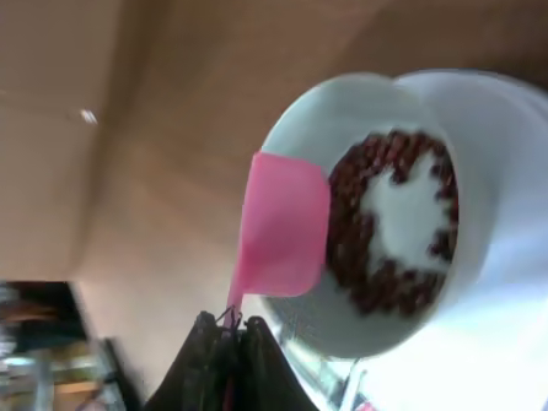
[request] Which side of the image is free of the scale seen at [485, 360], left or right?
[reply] Left
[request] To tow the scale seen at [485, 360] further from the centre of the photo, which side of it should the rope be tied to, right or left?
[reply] Right
